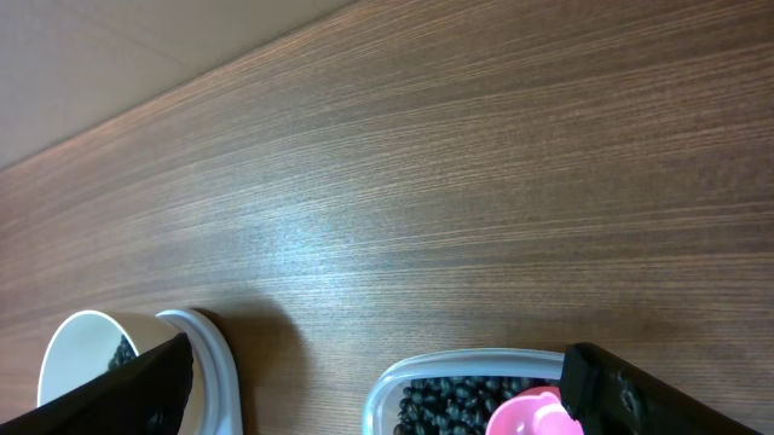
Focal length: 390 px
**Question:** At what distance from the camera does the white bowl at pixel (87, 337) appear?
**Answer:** The white bowl at pixel (87, 337) is at a depth of 362 millimetres.

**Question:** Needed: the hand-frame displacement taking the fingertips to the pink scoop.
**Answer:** The displacement from the fingertips to the pink scoop in the end-effector frame is 83 millimetres right, 119 millimetres down and 79 millimetres forward.

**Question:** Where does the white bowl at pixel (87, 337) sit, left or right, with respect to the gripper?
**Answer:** Relative to the end effector, the white bowl at pixel (87, 337) falls on the left.

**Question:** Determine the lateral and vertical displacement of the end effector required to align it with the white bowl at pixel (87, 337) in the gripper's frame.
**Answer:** The in-plane displacement from the gripper axis to the white bowl at pixel (87, 337) amounts to 277 millimetres left and 182 millimetres down.

